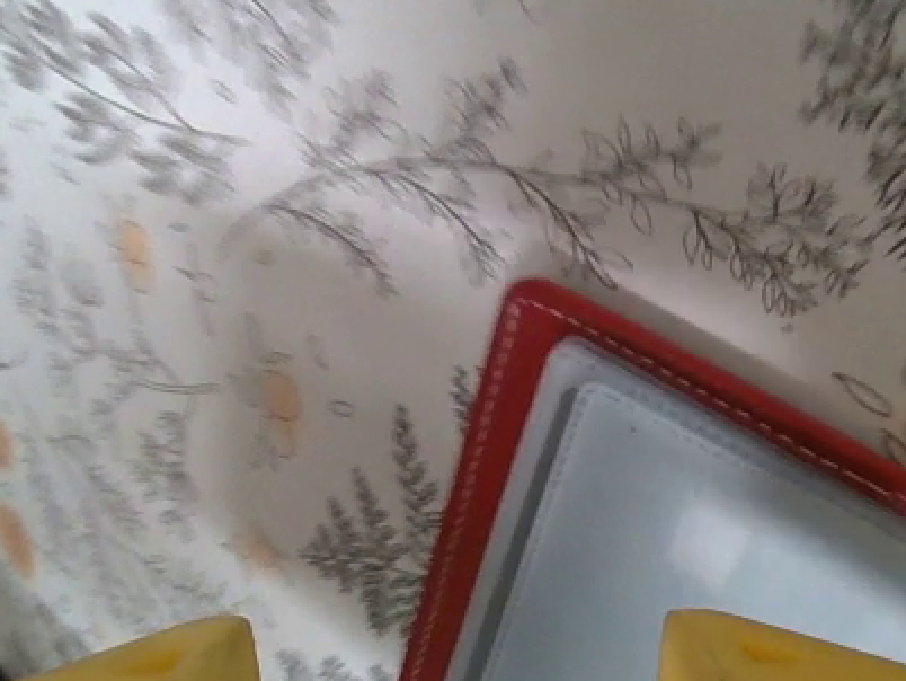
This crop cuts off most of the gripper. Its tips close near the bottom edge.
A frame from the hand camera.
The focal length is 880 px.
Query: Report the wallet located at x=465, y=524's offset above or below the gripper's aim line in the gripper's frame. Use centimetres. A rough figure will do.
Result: 3 centimetres down
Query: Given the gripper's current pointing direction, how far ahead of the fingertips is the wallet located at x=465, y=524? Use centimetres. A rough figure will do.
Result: 6 centimetres
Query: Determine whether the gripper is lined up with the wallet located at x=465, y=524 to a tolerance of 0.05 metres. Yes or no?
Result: Yes
